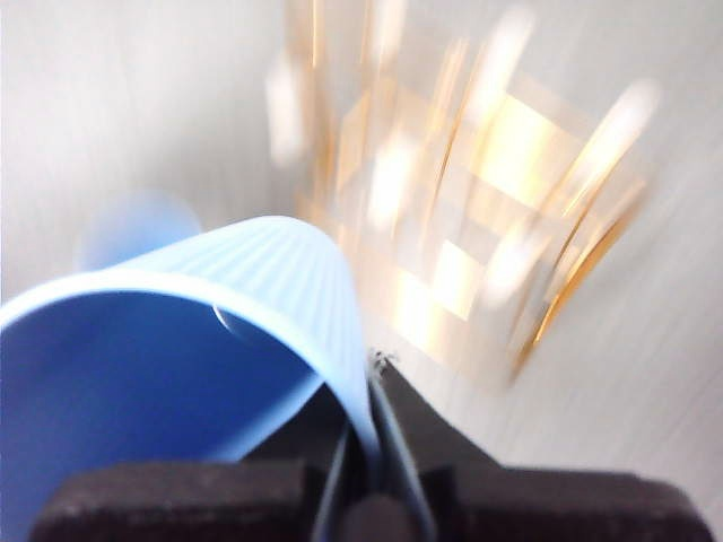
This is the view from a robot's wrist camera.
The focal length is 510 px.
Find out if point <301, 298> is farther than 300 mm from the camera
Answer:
No.
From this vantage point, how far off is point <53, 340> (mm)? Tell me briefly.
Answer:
Depth: 136 mm.
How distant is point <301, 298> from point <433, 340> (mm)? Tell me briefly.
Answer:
Roughly 258 mm in a straight line.
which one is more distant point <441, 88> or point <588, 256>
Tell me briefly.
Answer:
Point <441, 88> is further.
